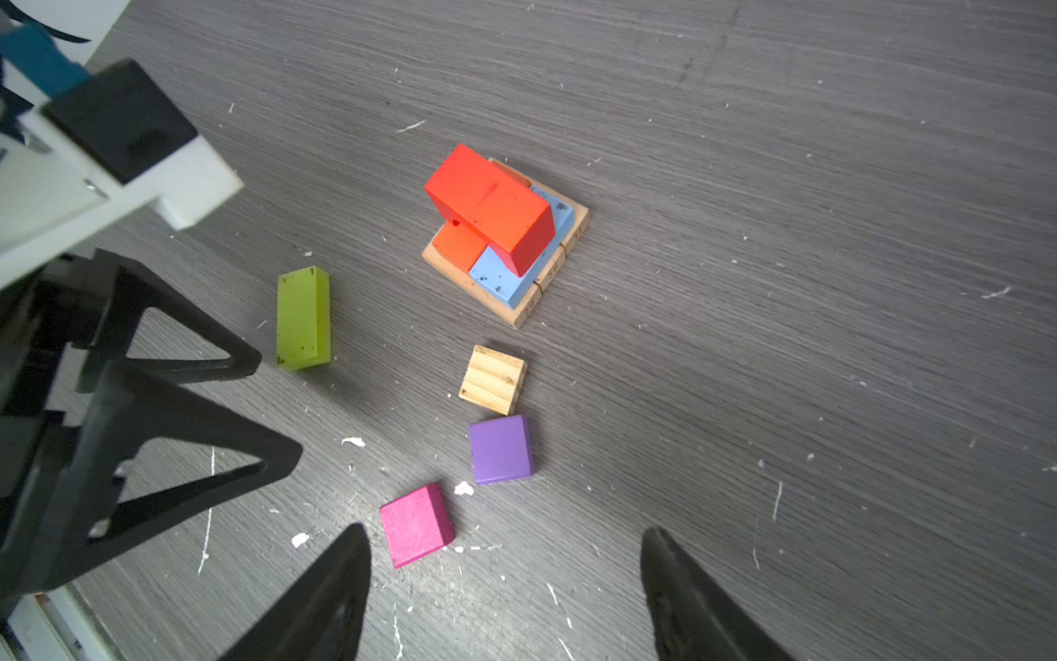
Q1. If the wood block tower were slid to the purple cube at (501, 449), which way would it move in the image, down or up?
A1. down

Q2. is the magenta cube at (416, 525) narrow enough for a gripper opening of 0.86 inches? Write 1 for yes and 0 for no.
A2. 0

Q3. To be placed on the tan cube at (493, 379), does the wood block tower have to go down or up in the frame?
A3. down

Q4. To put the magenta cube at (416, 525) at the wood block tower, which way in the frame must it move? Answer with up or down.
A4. up

